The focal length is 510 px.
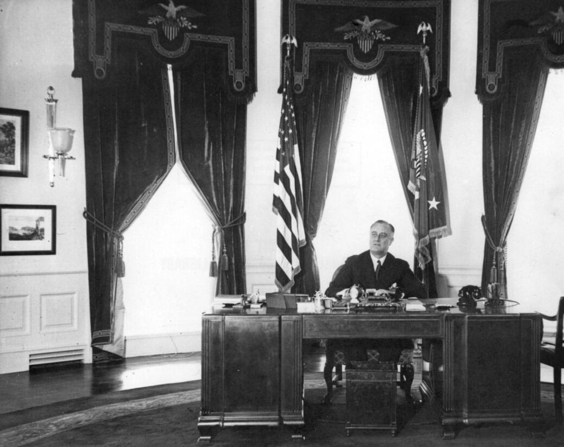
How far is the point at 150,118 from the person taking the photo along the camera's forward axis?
5531 millimetres

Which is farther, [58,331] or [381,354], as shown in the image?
[58,331]

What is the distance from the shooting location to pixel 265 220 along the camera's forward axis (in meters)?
6.01

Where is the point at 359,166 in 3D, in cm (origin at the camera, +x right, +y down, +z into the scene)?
(92, -68, 611)

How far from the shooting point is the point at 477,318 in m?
3.44

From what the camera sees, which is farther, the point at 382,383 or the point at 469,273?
the point at 469,273

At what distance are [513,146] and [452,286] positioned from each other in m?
1.72

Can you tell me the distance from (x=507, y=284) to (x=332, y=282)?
2.34 metres

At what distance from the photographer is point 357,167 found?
20.0 ft

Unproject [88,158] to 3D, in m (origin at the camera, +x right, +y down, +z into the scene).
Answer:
(-2.00, -0.68, 5.31)

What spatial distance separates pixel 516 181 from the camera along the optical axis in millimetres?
5660

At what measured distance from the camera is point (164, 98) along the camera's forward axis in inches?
219

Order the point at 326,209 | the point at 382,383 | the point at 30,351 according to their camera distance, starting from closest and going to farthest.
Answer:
the point at 382,383 → the point at 30,351 → the point at 326,209

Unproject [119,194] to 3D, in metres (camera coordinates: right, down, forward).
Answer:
(-1.72, -0.31, 5.44)

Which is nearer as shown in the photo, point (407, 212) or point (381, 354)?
point (381, 354)

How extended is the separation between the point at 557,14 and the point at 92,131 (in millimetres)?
5038

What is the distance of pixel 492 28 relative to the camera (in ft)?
18.7

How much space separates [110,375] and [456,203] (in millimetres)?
4188

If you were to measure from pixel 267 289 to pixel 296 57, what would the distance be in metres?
2.68

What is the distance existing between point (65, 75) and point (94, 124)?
22.5 inches

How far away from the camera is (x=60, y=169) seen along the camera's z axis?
207 inches

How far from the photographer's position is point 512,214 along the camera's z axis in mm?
5676

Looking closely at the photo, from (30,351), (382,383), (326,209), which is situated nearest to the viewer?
(382,383)
